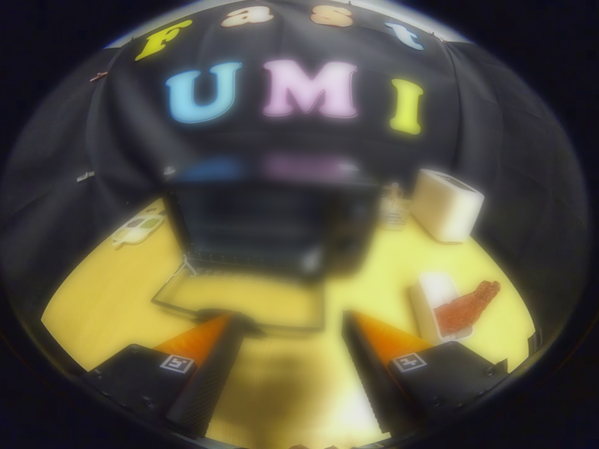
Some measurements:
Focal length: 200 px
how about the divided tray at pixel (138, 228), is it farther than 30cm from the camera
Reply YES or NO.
YES
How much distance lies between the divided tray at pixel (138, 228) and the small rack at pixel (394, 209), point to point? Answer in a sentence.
Taking depth into account, the divided tray at pixel (138, 228) and the small rack at pixel (394, 209) are 72.0cm apart.
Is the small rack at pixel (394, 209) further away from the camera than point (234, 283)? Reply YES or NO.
YES
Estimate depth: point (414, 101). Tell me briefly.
From the lens, point (414, 101) is about 62.1cm away.
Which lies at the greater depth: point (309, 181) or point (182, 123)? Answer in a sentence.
As for point (309, 181) and point (182, 123), the farther away is point (182, 123).
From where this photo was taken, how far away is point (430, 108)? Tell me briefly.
The depth of point (430, 108) is 63.2cm.
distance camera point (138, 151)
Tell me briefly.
In camera coordinates, point (138, 151) has a depth of 60.6cm.
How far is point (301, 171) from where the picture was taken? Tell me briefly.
The z-distance from the camera to point (301, 171) is 28.9cm.
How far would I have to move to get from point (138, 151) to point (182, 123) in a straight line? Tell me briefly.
Measured in 3D, the distance from point (138, 151) to point (182, 123) is 23.9cm.
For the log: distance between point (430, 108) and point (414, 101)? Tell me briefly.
A string stretched from point (430, 108) to point (414, 101) would measure 9.9cm.
